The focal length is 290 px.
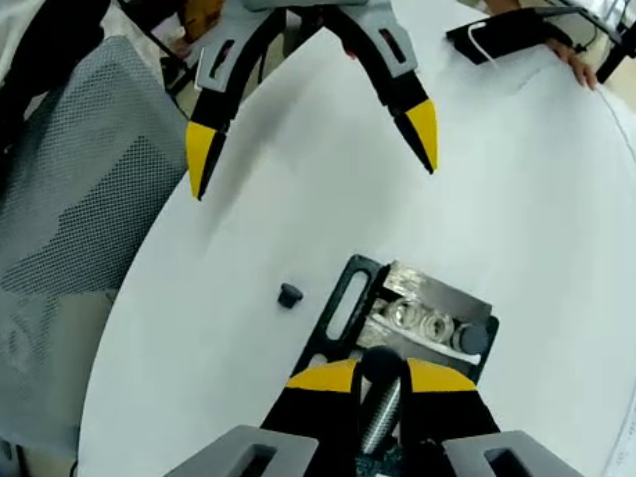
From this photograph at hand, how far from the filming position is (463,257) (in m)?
0.228

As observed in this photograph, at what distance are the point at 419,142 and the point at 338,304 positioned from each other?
132 millimetres

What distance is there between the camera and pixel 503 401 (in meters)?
0.186

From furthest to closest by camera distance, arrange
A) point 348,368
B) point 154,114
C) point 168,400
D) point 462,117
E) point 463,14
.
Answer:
point 463,14
point 462,117
point 154,114
point 168,400
point 348,368

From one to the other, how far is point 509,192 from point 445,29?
0.289m

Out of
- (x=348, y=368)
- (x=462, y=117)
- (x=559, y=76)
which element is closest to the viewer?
(x=348, y=368)

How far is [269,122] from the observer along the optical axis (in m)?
0.282

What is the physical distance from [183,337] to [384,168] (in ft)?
0.765

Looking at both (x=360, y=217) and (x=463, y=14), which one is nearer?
(x=360, y=217)

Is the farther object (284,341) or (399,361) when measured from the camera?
(284,341)

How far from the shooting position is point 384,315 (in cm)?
17.9

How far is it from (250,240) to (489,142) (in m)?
0.262

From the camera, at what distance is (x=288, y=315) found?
0.224 metres

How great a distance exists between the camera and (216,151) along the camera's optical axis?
175 mm

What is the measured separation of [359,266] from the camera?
22.7 cm

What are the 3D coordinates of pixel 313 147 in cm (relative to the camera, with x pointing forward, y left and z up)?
(26.9, 0.6, 8.5)

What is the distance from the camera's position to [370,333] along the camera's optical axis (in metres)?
0.175

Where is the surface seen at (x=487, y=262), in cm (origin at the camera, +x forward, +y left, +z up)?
(22.4, -14.5, -2.3)

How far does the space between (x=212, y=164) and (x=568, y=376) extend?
1.160 feet

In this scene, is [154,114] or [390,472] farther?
[154,114]

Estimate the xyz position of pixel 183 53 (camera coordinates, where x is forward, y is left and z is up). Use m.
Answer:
(1.169, 0.737, 0.903)

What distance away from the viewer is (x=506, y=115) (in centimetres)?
27.5

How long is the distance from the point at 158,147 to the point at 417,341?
29.2cm
